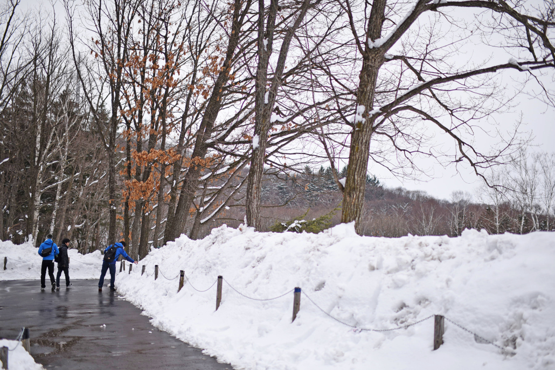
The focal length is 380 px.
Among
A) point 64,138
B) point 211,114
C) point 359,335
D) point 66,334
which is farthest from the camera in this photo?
point 64,138

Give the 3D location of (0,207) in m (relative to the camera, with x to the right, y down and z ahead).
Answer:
(-20.01, 1.64, 27.67)

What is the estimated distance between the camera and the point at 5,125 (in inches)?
1200

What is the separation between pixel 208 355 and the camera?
22.0ft

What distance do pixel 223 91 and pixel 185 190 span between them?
516cm

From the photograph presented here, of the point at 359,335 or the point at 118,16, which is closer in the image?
the point at 359,335

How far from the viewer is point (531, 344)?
14.6ft

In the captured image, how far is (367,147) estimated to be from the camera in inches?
401

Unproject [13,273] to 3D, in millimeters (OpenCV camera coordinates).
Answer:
(-14463, 4865, 20942)

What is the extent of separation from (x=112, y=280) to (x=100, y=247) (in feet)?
127

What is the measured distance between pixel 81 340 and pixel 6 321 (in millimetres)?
2782

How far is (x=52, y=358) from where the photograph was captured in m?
5.96

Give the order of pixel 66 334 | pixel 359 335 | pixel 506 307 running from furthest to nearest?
1. pixel 66 334
2. pixel 359 335
3. pixel 506 307

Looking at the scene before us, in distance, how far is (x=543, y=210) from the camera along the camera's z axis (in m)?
35.9

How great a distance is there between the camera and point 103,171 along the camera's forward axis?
37614mm

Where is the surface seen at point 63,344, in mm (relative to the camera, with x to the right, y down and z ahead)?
(-3784, 2834, 6783)

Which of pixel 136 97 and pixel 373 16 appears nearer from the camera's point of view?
pixel 373 16

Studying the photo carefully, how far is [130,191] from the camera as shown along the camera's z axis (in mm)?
20342

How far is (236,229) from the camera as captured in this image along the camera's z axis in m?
12.3

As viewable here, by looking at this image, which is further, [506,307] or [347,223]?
[347,223]

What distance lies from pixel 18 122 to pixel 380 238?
33.4 metres

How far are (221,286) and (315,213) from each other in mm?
17435

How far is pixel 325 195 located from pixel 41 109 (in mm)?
24500
